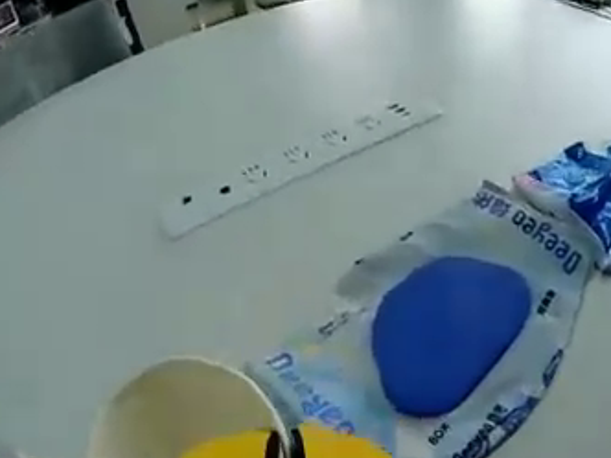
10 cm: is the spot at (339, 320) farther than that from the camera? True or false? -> true
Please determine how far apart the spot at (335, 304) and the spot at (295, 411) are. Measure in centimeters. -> 7 cm
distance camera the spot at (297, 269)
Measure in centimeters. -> 25 cm
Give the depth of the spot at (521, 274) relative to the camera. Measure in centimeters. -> 21 cm
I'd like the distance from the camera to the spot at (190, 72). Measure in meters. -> 0.55 m
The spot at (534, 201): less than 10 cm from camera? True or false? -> false
